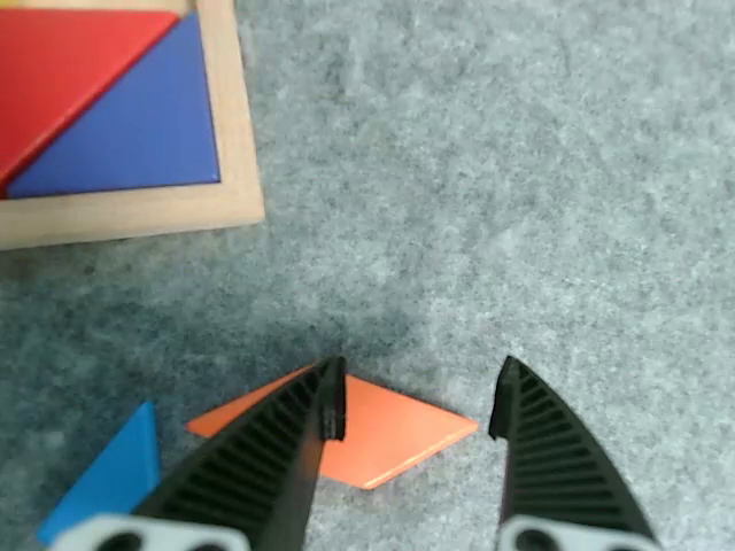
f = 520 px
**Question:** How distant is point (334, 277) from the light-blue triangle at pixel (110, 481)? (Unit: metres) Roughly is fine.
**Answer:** 0.07

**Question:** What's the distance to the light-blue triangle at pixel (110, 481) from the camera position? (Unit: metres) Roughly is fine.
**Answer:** 0.12

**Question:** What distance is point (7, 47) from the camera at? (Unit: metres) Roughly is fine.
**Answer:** 0.13

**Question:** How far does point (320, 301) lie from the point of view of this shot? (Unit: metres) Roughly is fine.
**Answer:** 0.15

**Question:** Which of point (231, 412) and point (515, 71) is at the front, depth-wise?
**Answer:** point (231, 412)

